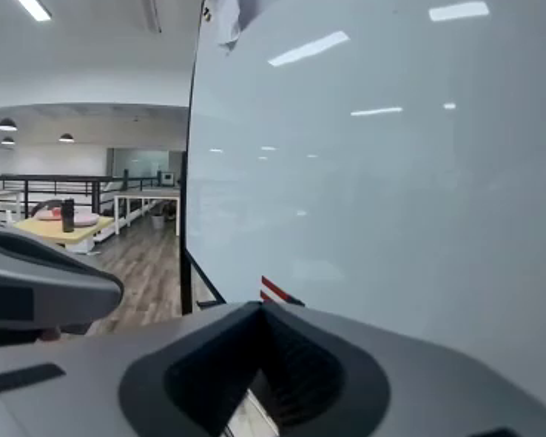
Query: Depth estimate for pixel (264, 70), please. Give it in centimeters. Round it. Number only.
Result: 26
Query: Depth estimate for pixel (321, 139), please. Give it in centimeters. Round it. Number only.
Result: 19
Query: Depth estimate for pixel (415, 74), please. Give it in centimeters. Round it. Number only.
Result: 11
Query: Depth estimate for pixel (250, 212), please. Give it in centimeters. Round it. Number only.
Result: 31
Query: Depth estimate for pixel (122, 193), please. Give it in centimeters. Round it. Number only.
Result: 312
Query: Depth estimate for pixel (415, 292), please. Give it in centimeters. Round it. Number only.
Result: 13
